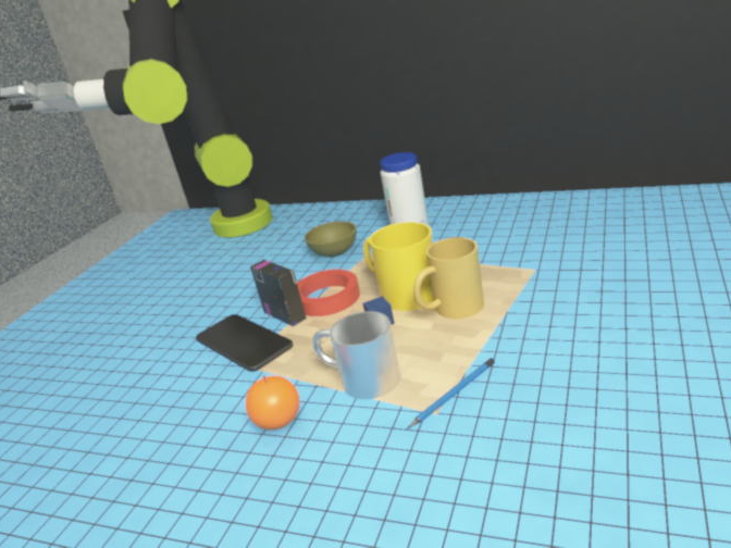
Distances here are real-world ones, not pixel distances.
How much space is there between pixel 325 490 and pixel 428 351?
0.799 feet

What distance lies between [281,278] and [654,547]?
56.2cm

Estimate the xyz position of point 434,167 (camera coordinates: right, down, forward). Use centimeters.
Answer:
(14.6, -22.4, 131.7)

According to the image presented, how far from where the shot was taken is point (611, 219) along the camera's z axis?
3.398 feet

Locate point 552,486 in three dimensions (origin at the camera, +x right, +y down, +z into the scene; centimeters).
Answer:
(17.3, 19.7, 57.7)

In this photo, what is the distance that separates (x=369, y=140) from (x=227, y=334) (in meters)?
0.598

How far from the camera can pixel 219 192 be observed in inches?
49.89

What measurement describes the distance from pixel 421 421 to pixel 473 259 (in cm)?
24.4

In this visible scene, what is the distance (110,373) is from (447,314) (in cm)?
49.1

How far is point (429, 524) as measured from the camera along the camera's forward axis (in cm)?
56.6

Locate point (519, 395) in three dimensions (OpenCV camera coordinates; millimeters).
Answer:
(172, 135, 696)

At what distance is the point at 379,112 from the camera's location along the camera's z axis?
51.09 inches

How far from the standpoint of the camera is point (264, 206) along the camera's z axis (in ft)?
4.305

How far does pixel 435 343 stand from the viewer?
81.5 centimetres

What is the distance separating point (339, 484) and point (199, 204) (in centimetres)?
109.7

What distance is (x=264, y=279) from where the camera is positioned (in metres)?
0.918

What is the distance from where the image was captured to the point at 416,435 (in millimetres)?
671

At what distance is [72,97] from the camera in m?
1.053
